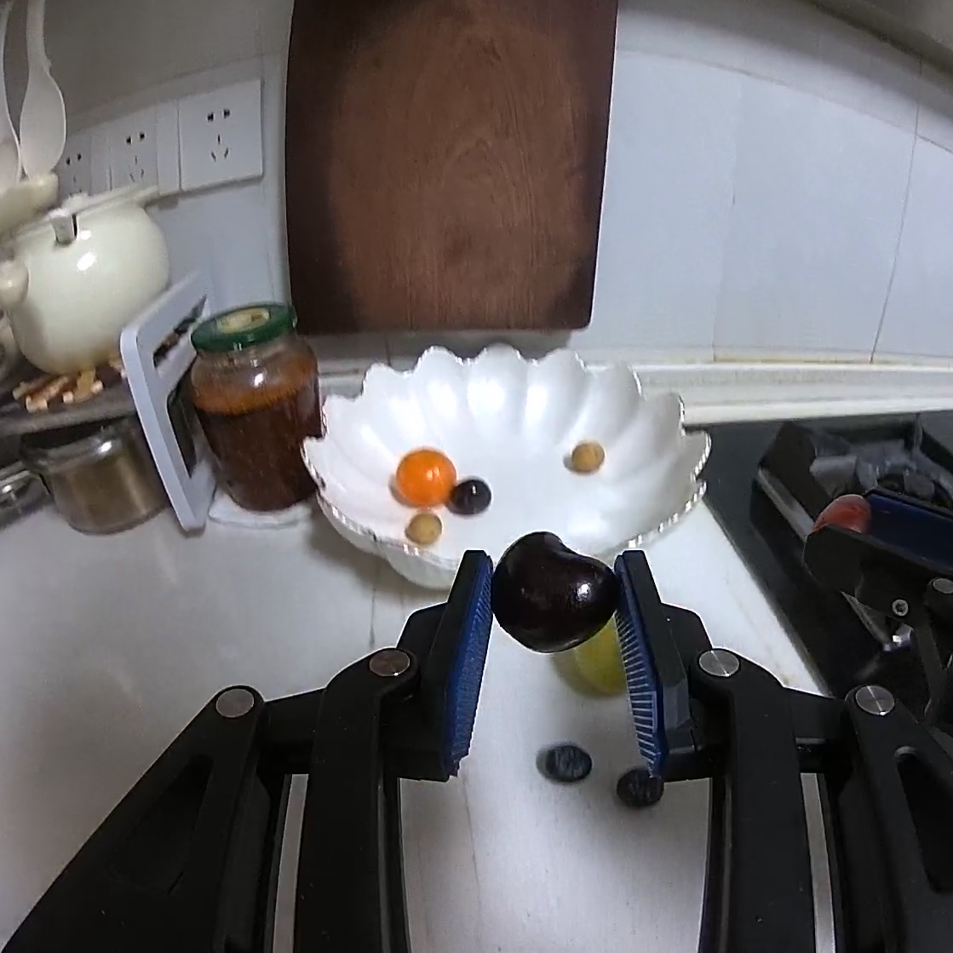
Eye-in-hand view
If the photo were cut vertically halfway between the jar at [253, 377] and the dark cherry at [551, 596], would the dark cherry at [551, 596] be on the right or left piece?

Right.

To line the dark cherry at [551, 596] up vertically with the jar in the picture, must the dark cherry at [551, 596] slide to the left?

Yes.

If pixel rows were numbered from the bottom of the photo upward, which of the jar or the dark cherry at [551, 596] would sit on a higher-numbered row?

The jar.

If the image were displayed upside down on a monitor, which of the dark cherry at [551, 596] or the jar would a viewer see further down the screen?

The jar.

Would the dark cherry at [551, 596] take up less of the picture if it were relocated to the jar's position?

Yes.

